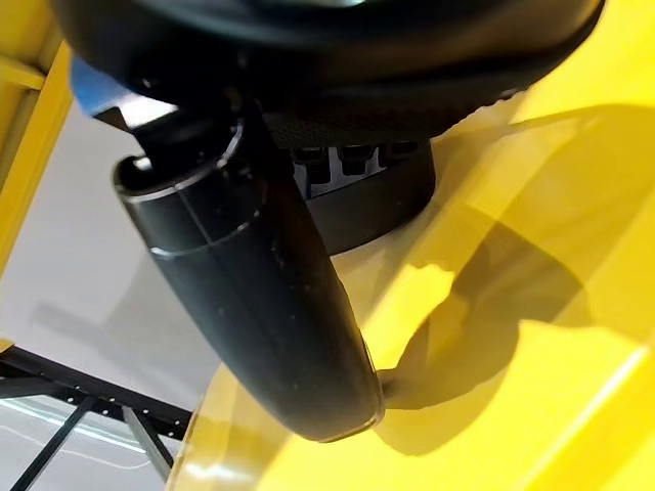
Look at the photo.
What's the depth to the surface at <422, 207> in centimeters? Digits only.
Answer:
16.5
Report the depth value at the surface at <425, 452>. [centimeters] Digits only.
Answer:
8.9
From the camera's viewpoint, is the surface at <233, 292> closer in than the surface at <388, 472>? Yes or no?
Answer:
yes
